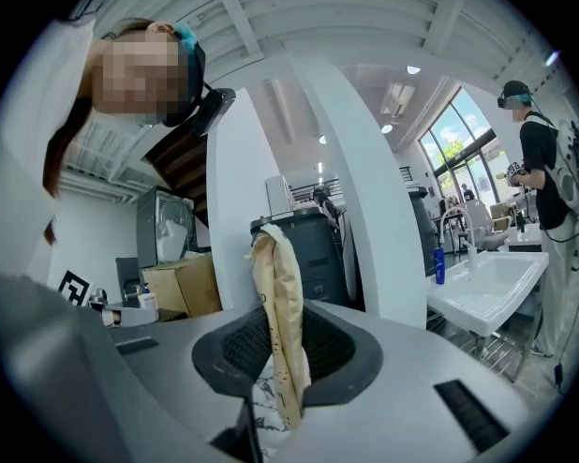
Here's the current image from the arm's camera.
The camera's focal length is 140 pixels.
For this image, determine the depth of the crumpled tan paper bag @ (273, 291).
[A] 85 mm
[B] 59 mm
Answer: [A]
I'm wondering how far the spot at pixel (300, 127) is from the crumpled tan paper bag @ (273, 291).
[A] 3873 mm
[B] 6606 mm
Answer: [B]
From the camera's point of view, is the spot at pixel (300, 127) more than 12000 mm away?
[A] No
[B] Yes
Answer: [A]
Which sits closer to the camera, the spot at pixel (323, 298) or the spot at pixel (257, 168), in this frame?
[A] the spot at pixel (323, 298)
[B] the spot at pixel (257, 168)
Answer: [A]
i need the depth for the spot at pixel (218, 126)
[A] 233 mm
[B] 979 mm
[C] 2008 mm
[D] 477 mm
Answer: [B]
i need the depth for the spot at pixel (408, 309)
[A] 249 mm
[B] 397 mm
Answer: [B]
